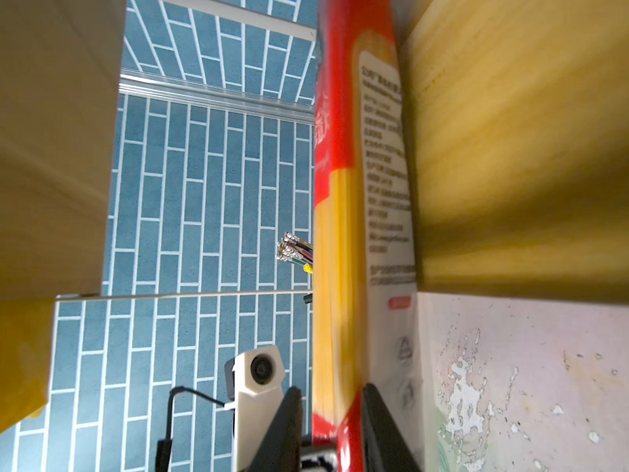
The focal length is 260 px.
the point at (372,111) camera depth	11.1cm
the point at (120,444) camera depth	50.9cm
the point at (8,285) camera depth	11.0cm
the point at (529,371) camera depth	22.1cm
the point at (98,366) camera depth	51.5cm
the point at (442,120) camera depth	10.7cm
